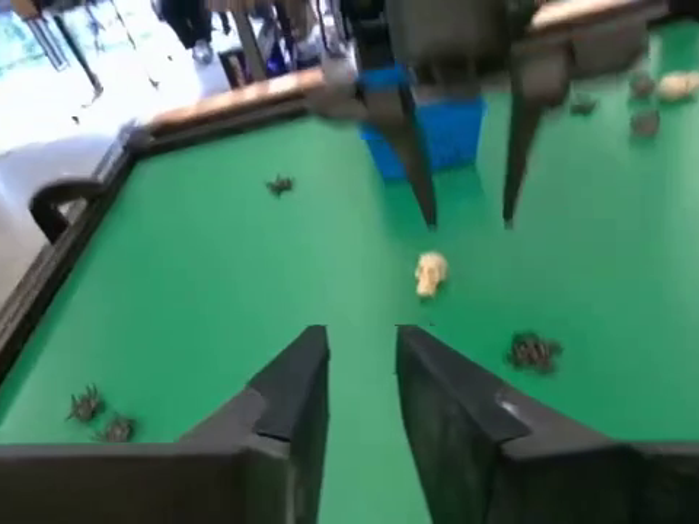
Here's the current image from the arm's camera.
Work out how far point x=638, y=106 is from the camera's viewpoint. Reply in plain English.
=> In camera coordinates, point x=638, y=106 has a depth of 46.2 cm.
Could you figure out which of point x=268, y=92 and point x=450, y=457 is farther away? Reply in plain English.
=> Looking at point x=268, y=92 and point x=450, y=457, the one further back is point x=268, y=92.
Along the viewing direction, how far away is point x=152, y=35? Reply in plain English.
=> As far as I can tell, point x=152, y=35 is 356.9 cm from the camera.
How far away does point x=120, y=156 sit from the point where this was shot? Reply in plain English.
=> From the lens, point x=120, y=156 is about 63.6 cm away.
Estimate how far from the lens point x=353, y=271 is. Reply in plain English.
=> From the lens, point x=353, y=271 is about 38.0 cm away.
What is the depth value of point x=674, y=270? Reply in plain English.
=> Point x=674, y=270 is at a depth of 31.1 cm.
